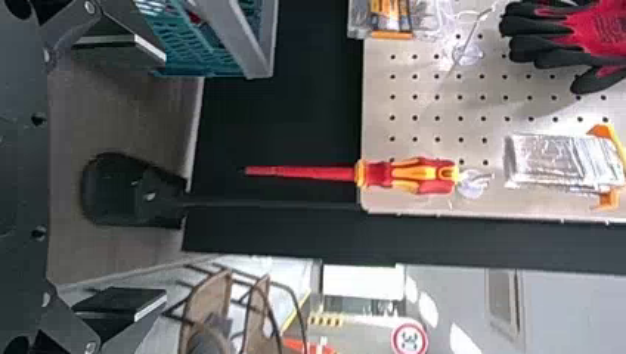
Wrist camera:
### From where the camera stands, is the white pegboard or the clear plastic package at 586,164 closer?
The clear plastic package

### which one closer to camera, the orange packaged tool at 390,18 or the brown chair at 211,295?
The orange packaged tool

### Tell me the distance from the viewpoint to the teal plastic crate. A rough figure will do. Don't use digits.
Thirty-six centimetres

